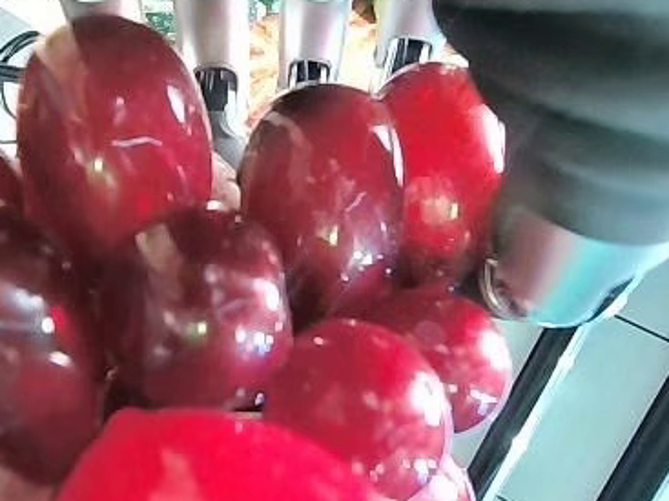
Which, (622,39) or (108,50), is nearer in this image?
(622,39)

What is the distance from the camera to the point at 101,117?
0.068m

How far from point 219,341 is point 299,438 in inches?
0.56

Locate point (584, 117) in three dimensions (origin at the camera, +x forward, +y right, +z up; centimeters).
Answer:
(5.8, 2.4, 1.3)

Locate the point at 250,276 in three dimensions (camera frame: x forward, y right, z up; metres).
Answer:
(0.067, -0.010, -0.003)

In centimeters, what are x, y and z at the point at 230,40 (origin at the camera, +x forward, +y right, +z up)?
(13.8, -2.6, 5.2)

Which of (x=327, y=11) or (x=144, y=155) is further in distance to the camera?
(x=327, y=11)

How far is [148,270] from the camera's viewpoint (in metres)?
0.066

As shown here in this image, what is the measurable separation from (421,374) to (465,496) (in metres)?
0.027

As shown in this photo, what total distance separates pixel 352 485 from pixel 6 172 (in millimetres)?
62

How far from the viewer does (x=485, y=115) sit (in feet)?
0.288

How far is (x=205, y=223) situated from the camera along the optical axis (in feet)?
0.226

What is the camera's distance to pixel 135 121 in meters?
0.069

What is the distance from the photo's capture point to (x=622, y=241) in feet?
0.233

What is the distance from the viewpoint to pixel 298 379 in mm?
73

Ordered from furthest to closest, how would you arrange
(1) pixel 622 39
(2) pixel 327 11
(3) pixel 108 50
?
(2) pixel 327 11 → (3) pixel 108 50 → (1) pixel 622 39

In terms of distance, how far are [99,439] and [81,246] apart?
0.92 inches

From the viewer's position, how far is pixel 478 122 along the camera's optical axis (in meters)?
0.087

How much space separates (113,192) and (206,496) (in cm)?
3.6

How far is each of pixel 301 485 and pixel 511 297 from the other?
43 mm

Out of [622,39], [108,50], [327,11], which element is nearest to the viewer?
[622,39]

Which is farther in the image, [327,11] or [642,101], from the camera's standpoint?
[327,11]

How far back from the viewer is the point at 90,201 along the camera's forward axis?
68 mm
